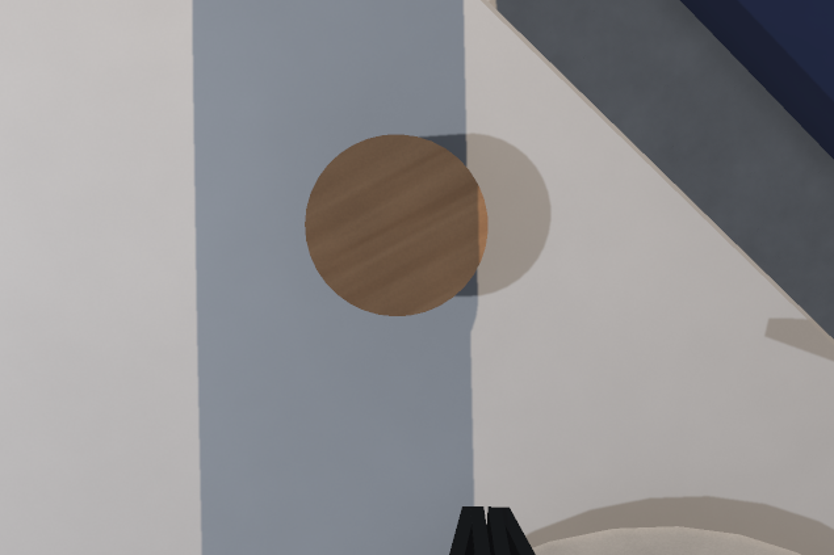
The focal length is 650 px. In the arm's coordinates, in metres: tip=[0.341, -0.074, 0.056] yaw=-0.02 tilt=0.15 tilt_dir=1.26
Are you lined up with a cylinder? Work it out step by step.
Cylinder: pixel (395, 225)
Going straight down, the gripper lands at: (438, 323)
Offset right in the picture ≈ -0.016 m
Offset up in the picture ≈ 0.038 m
Picture right, in the arm's axes = (cos(yaw), sin(yaw)) = (cos(-0.02), sin(-0.02)) = (1.000, -0.020)
Picture up, in the arm's axes = (-sin(yaw), cos(yaw)) = (0.020, 1.000)
Move = offset right × picture right + offset up × picture up = -0.016 × (1.000, -0.020) + 0.038 × (0.020, 1.000) = (-0.015, 0.038) m
Goal = tip + move = (0.341, -0.074) + (-0.015, 0.038) = (0.326, -0.036) m
Distance to move = √((-0.015)² + 0.038²) = 0.041 m
Lined up (within 0.02 m)? 0.041 ≥ 0.02, so no
